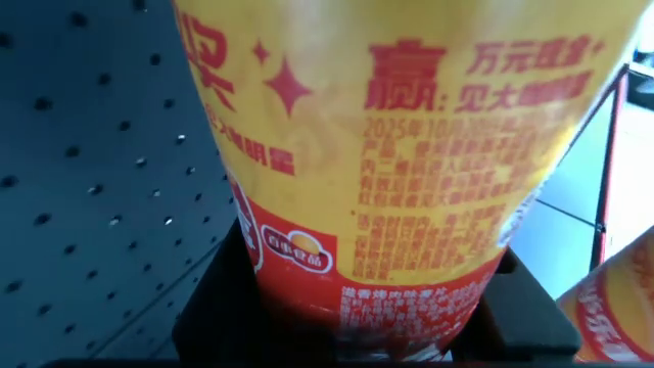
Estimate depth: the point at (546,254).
0.345 m
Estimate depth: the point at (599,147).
0.500 m
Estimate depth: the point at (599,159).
0.478 m
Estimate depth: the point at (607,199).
0.428 m
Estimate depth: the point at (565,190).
0.420 m
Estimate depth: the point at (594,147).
0.499 m
